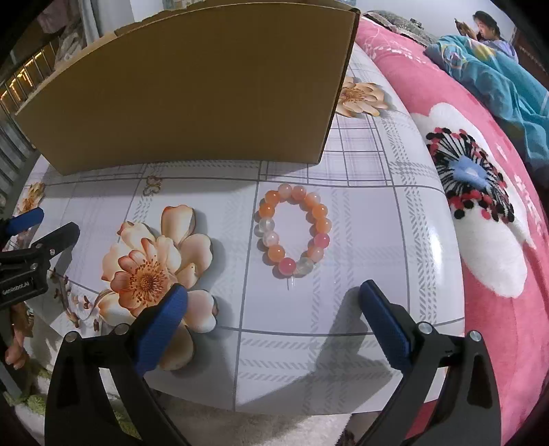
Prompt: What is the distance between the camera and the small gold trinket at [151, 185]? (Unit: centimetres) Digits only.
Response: 14.6

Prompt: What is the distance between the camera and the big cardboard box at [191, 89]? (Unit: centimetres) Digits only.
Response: 9.0

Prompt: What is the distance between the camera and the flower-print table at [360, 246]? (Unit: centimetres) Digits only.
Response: 11.9

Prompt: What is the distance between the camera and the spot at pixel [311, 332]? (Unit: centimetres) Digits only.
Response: 10.4

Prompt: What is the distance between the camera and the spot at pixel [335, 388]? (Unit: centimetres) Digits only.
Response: 8.8

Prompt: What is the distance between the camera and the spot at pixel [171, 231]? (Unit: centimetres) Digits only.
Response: 13.0

